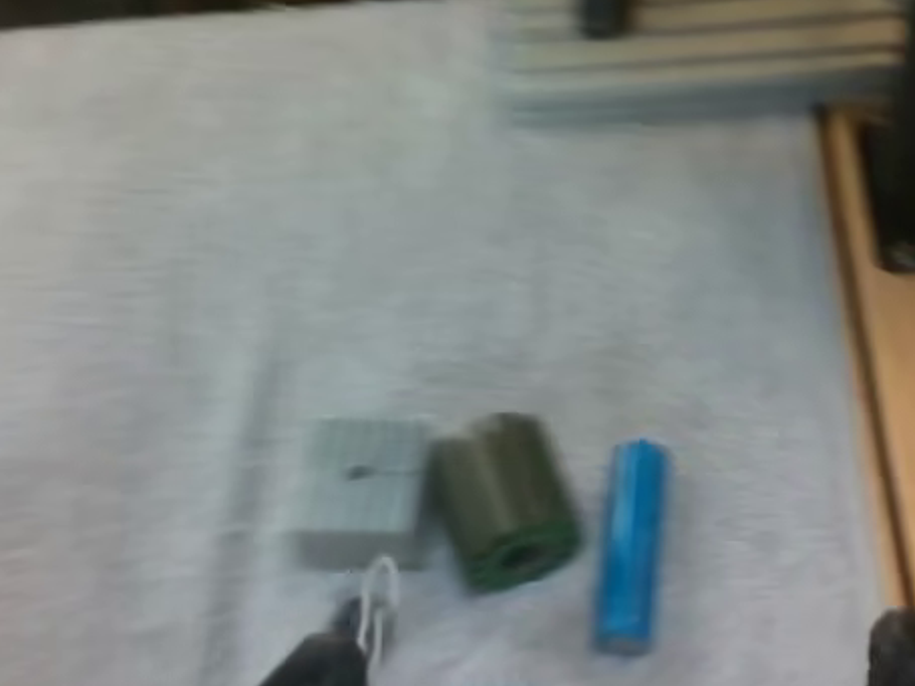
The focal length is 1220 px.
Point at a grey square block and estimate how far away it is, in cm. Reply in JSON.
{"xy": [367, 489], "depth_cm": 36.4}
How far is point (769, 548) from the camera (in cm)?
36.8
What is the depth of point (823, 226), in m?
0.443
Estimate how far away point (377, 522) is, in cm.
35.7
